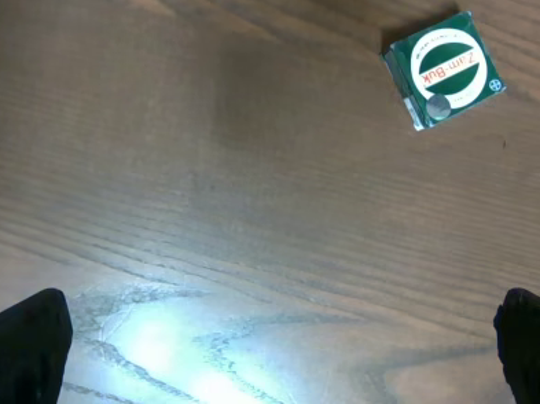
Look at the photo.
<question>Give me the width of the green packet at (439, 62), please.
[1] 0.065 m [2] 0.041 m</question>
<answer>1</answer>
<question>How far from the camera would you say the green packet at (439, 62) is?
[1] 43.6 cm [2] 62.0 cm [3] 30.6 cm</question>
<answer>3</answer>
